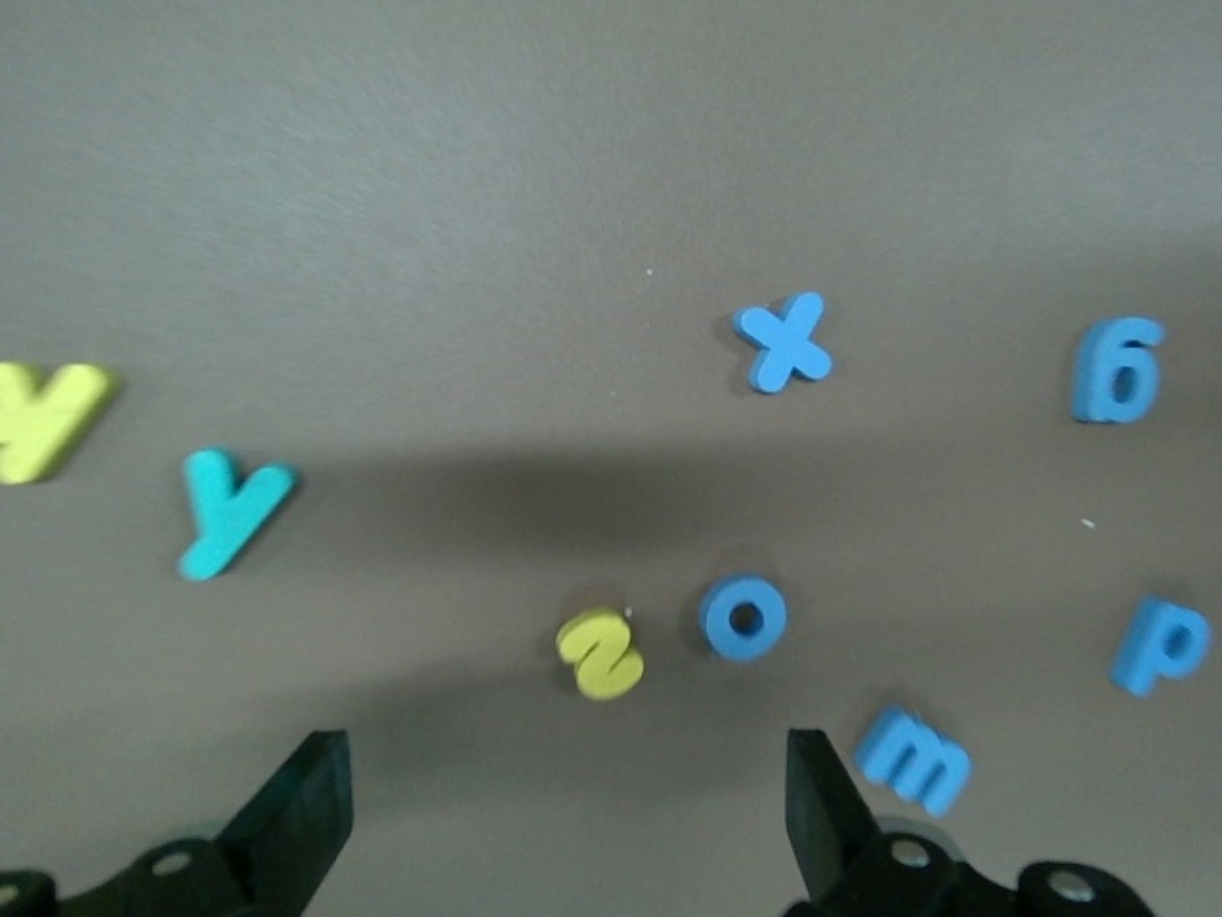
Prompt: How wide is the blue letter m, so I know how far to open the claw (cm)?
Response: Looks like 2.3 centimetres.

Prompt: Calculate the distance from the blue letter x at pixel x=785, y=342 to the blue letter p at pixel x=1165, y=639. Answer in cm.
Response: The distance is about 18.3 centimetres.

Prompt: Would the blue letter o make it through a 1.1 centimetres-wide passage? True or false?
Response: false

